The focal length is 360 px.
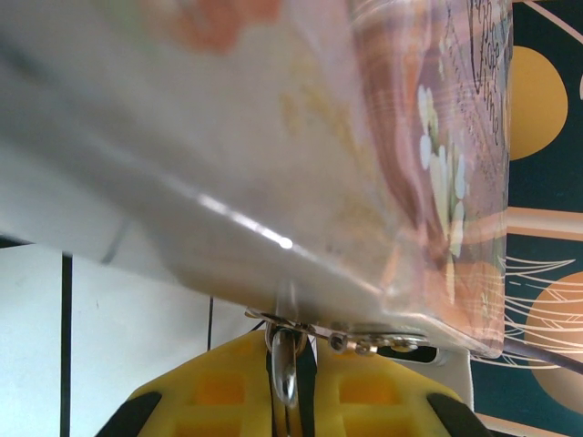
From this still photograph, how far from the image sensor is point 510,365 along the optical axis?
582mm

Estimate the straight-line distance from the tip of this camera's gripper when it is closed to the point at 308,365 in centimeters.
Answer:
2.2

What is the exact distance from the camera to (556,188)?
0.547m

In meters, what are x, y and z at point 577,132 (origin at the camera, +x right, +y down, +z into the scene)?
(0.429, -0.132, 0.532)

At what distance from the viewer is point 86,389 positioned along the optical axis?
140mm

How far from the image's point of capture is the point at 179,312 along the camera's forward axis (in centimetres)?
19.3

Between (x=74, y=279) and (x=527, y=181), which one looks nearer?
(x=74, y=279)

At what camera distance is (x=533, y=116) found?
54.8 cm

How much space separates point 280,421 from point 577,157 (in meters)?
0.652

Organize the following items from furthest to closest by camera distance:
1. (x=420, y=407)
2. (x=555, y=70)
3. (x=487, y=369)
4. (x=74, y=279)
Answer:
(x=487, y=369) > (x=555, y=70) > (x=74, y=279) > (x=420, y=407)

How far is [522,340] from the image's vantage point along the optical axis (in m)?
0.576

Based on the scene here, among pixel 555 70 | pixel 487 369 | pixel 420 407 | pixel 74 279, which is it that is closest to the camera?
pixel 420 407

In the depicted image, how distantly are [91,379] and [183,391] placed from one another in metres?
0.103

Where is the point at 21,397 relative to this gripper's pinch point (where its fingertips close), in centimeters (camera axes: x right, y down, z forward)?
(-8.8, 2.3, 2.1)

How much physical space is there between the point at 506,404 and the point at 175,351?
0.624 metres

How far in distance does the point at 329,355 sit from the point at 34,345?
0.332 ft

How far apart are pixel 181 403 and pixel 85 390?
0.106 meters

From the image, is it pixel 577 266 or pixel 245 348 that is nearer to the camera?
pixel 245 348

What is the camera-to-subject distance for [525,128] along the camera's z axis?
55.2cm

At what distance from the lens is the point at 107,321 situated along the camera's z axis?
0.478 ft

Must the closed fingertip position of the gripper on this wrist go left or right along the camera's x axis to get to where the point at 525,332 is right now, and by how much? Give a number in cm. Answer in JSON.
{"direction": "right", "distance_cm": 37.8}

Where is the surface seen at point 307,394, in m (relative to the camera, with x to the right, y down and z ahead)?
(0.003, 0.034, 0.071)

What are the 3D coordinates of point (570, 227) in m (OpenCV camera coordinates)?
(0.429, 0.010, 0.545)

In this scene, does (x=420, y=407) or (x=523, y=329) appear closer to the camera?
(x=420, y=407)

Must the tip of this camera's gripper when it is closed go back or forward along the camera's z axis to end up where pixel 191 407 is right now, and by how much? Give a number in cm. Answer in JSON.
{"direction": "back", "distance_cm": 3.5}

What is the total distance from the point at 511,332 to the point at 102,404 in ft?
2.050

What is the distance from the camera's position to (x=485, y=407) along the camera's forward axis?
60.2 cm
